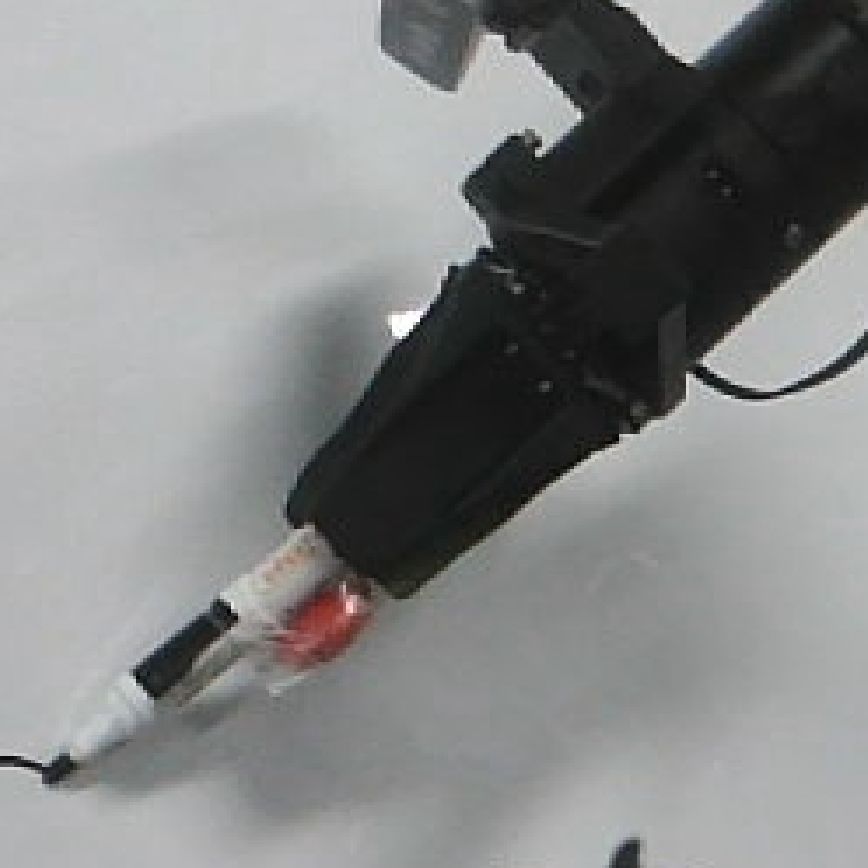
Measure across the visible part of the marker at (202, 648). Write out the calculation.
Actual span: about 8.8 cm
Edge pixels: (44, 779), (328, 546)
Apparent span = sqrt((328 - 44)^2 + (779 - 546)^2) = 367 px
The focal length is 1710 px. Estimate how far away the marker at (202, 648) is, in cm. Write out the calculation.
Distance = focal length * actual span / apparent span = 1710 * 8.8 / 367 = 41.0 cm
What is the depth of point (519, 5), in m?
0.402
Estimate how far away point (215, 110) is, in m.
0.469
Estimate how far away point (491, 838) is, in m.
0.491
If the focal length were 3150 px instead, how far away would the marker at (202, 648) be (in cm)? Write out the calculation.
Distance = focal length * actual span / apparent span = 3150 * 8.8 / 367 = 75.5 cm
